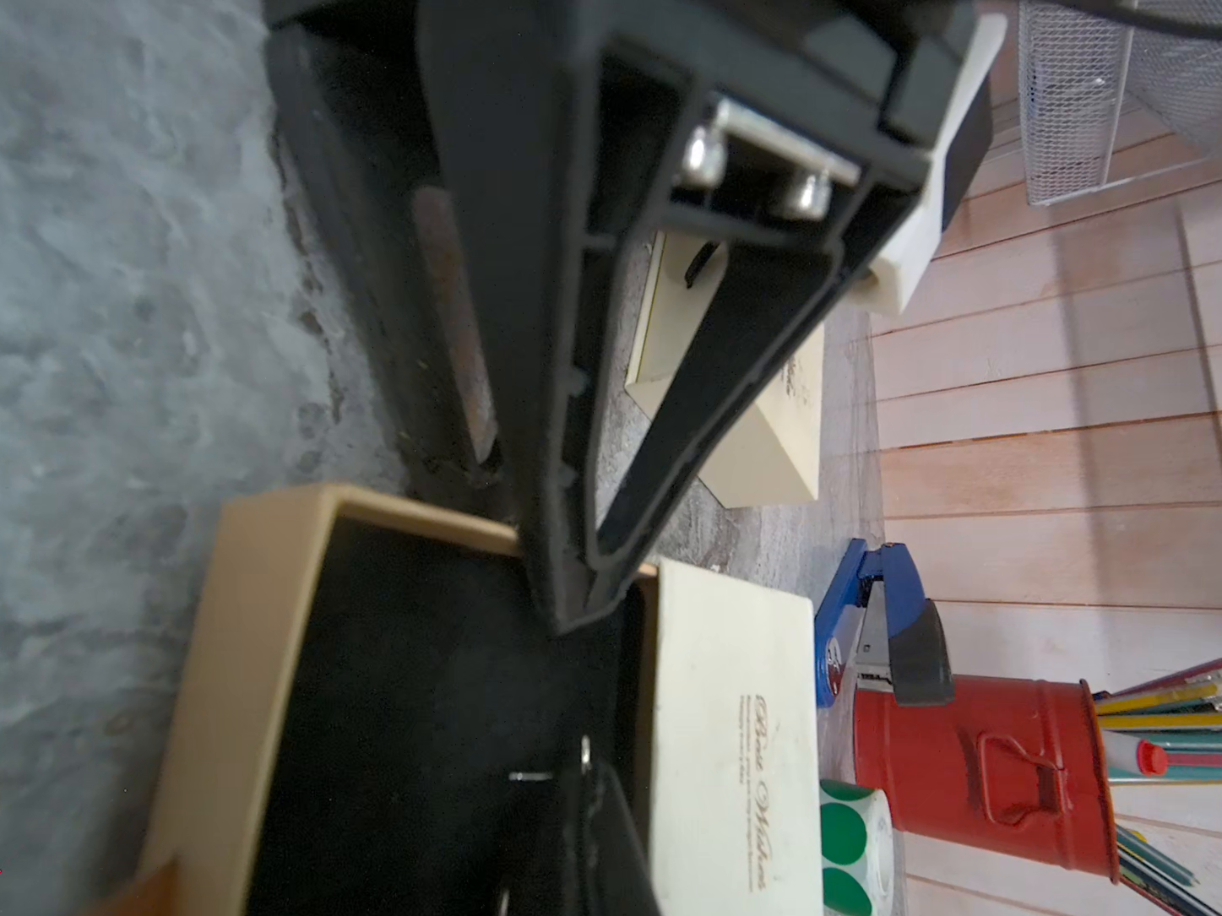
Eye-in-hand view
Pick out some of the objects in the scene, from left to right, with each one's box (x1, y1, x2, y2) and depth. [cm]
- blue stapler: [814, 539, 954, 707]; 27.5 cm
- red metal bucket: [855, 675, 1120, 882]; 29.8 cm

